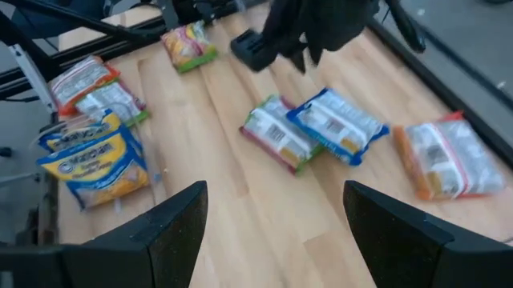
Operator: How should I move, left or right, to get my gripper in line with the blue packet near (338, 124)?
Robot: right
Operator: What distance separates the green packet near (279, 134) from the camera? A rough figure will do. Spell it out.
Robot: forty-five centimetres
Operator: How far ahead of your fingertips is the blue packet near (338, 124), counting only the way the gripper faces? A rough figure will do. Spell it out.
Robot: thirty-two centimetres
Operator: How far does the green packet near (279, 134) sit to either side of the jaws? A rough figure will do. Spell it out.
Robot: right by three centimetres
